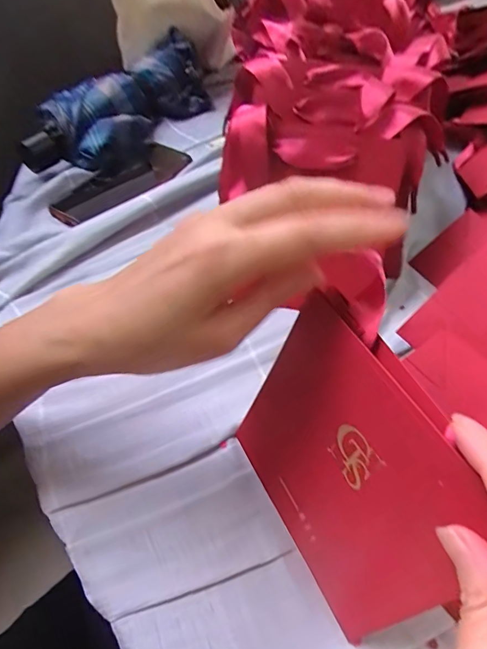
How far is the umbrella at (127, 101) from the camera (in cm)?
52.1
